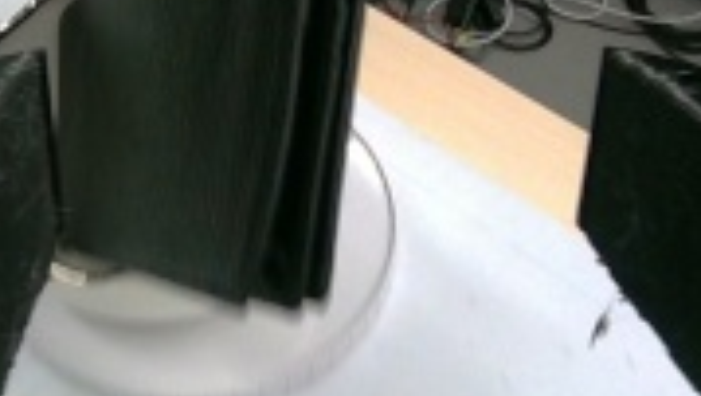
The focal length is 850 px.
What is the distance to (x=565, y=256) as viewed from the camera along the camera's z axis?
371 millimetres

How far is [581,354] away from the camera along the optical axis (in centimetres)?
34.3

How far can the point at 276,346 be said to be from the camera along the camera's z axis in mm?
316

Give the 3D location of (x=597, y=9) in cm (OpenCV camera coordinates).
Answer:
(41.8, -32.5, 150.1)

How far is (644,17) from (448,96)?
1165 mm

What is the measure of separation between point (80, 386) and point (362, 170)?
0.147m

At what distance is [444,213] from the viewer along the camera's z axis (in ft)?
1.242

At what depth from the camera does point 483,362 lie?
33.7 centimetres

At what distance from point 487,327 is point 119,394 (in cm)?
14.4

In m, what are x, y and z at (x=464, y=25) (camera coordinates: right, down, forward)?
(0.186, -0.290, 1.445)

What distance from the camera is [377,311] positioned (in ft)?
1.125

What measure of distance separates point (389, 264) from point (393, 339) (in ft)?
0.095

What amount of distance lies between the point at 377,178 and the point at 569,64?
1.123 meters

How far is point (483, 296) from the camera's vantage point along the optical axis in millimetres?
355

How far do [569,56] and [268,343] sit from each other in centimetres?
121.6

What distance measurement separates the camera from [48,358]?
1.026 ft

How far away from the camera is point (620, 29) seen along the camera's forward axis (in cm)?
148.3

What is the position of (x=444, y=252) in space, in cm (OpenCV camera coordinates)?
(3.8, 2.3, 36.6)
